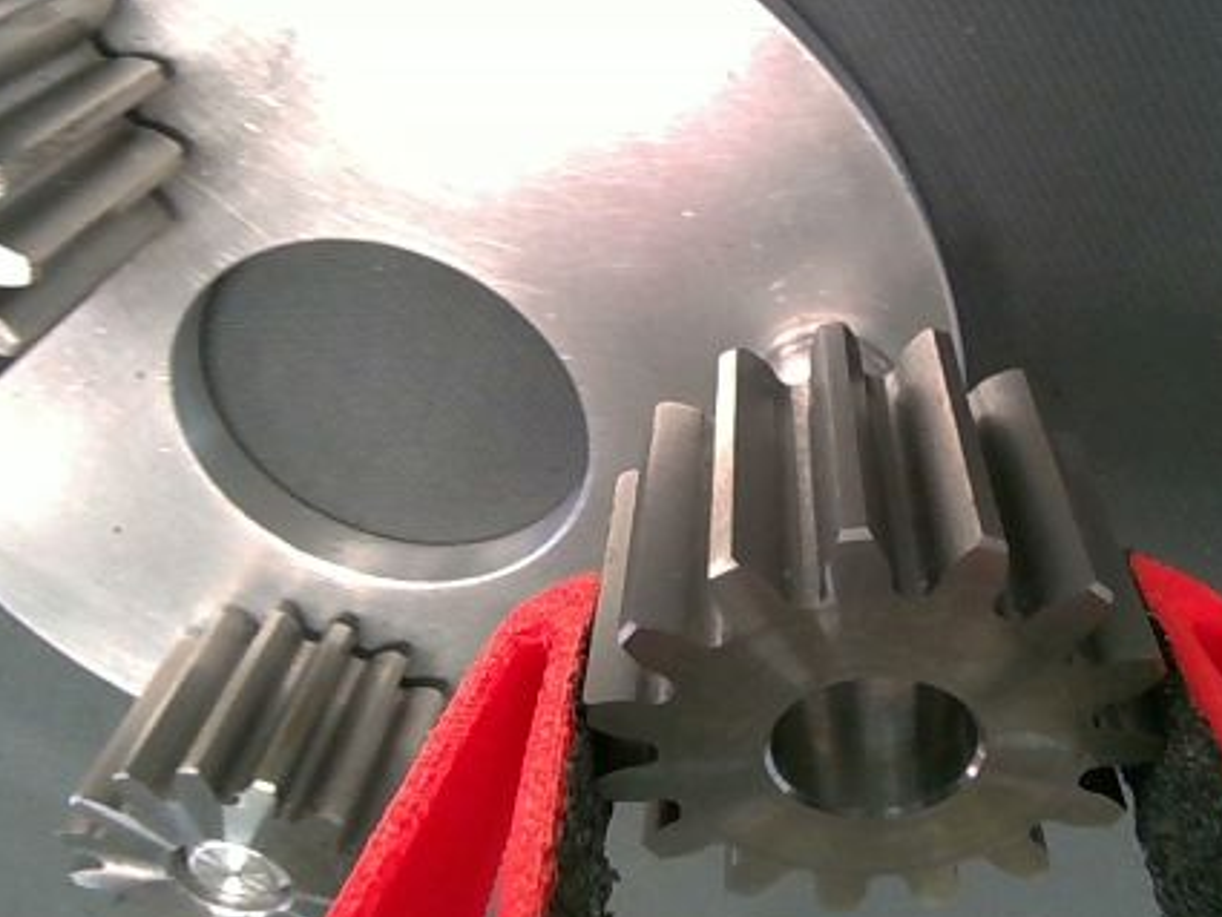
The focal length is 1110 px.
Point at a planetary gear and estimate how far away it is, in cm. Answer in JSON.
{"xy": [228, 803], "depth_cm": 12.6}
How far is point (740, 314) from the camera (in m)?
0.119
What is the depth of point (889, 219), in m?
0.112
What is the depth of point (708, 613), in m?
0.077
